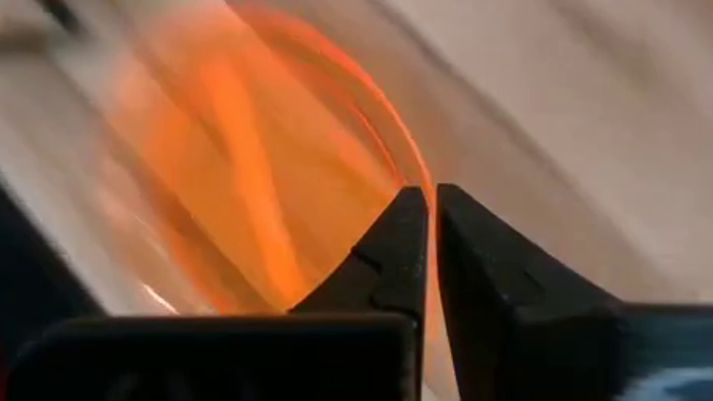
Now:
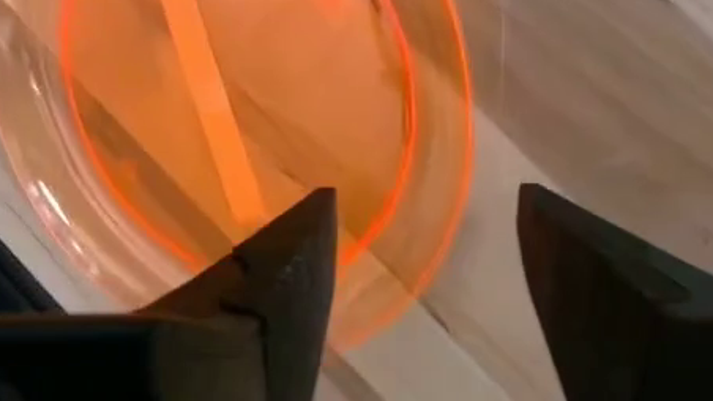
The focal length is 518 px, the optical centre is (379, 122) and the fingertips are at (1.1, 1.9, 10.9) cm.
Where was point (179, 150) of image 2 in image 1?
[238, 243]
